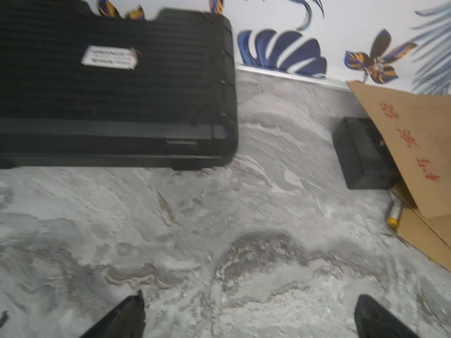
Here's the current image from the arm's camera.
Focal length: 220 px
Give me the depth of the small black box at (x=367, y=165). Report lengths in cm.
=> 32.0 centimetres
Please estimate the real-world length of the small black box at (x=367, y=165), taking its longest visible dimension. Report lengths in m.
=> 0.111 metres
